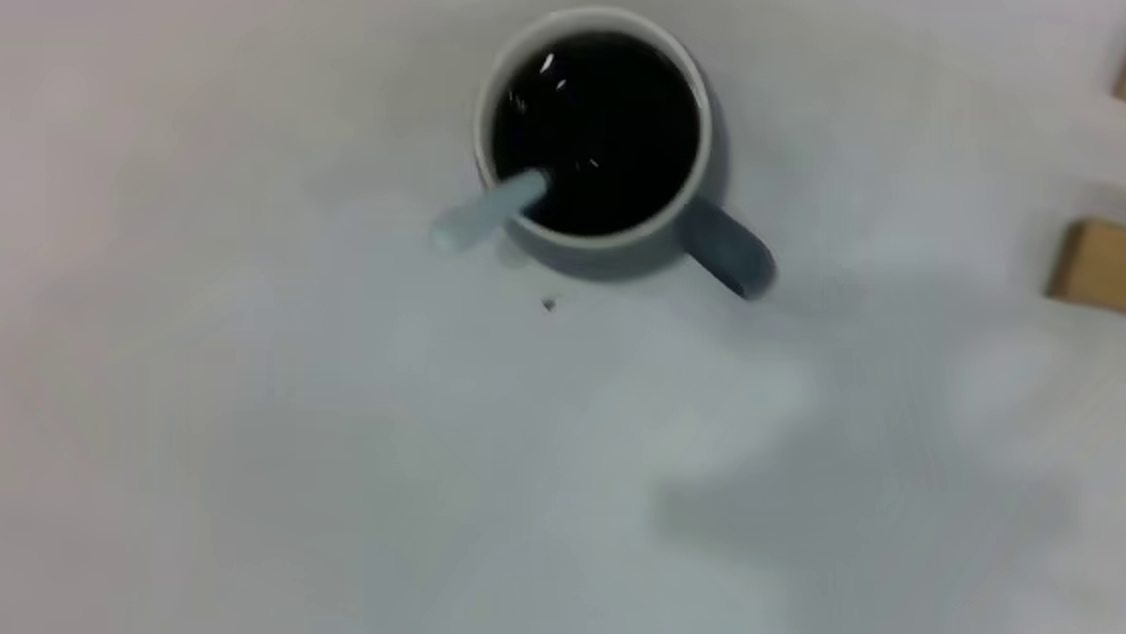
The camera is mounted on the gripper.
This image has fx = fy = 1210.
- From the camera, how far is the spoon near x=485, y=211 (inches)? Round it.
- 17 inches.
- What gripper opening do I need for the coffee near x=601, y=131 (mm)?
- 70 millimetres.
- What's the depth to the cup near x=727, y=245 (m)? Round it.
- 0.41 metres.
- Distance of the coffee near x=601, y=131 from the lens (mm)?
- 439 millimetres.
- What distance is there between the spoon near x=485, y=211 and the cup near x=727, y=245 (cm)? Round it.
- 8 centimetres.
